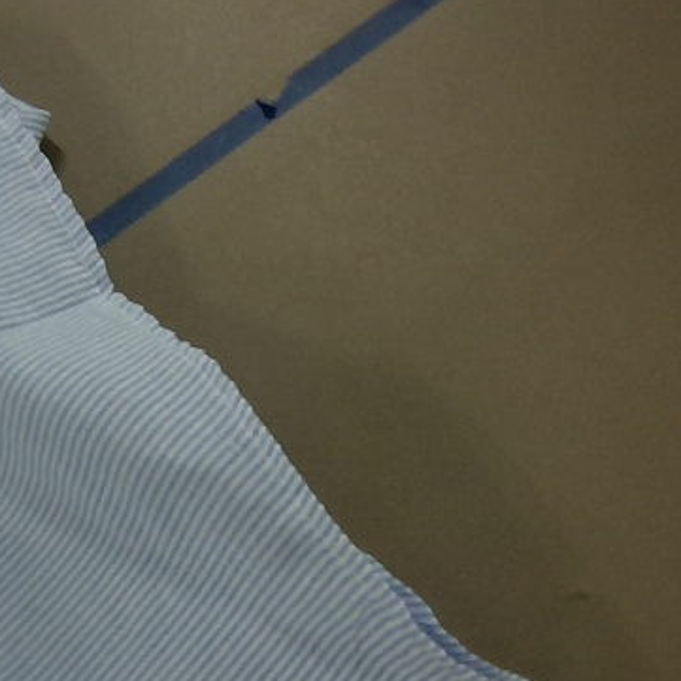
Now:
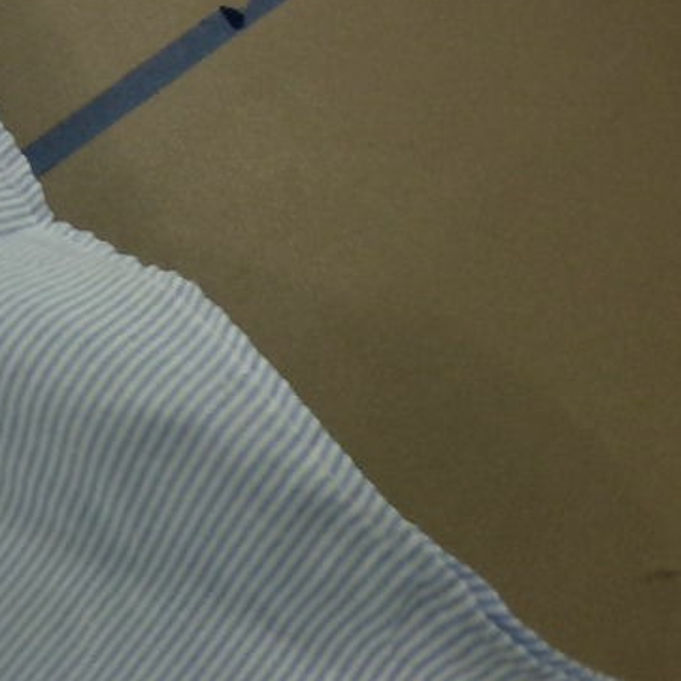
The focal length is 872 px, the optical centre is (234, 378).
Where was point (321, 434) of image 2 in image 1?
[303, 487]
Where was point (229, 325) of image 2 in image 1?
[239, 398]
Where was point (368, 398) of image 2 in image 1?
[358, 442]
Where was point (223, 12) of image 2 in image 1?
[258, 104]
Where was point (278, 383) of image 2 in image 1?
[272, 446]
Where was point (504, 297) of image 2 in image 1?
[473, 362]
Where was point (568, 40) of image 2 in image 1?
[547, 137]
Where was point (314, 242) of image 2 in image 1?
[322, 309]
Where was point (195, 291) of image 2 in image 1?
[215, 368]
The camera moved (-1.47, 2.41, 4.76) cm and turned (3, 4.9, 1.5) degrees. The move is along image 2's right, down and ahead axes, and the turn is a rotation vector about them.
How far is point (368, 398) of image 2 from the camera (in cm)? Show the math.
Same point in image 1: (358, 442)
Lens distortion: small
Without the rotation = (358, 442) rotated by (-3, -4.9, -1.5) degrees = (285, 485)
Shift in y = 485 − 398 = 87 px
Pixels from centre = 485 − 378 = 107 px
Depth = (focal length × move down − pixels from centre × move ahead) / shift = (872 × 2.41 − 107 × 4.76) / 87 = (2101.52 − 509.32) / 87 = 1592.2 / 87 = 18.3 cm
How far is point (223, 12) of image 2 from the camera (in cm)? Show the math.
Same point in image 1: (258, 104)
Lens distortion: small
Without the rotation = (258, 104) rotated by (-3, -4.9, -1.5) degrees = (177, 153)
Shift in y = 153 − 12 = 141 px
Pixels from centre = 153 − 378 = -225 px
Depth = (focal length × move down − pixels from centre × move ahead) / shift = (872 × 2.41 − (-225) × 4.76) / 141 = (2101.52 − (-1071)) / 141 = 3172.52 / 141 = 22.5 cm
